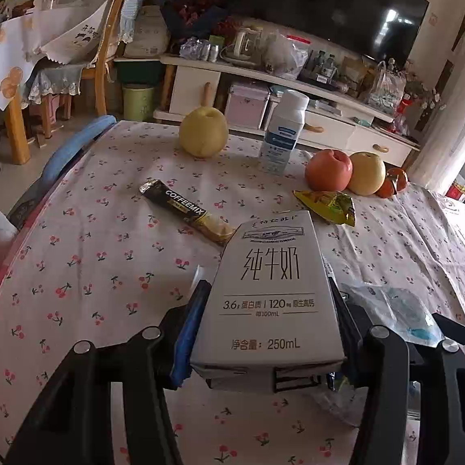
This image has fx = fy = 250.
Tap the white bottle located at (x=288, y=116) on its right side, camera view. Does the white bottle located at (x=288, y=116) end up farther or closer, relative to the apple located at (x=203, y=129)? Answer in JSON.

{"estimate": "closer"}

If the image is given a quarter turn clockwise, would the apple end up above or below the white bottle located at (x=288, y=116)? Answer in JSON.

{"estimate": "above"}

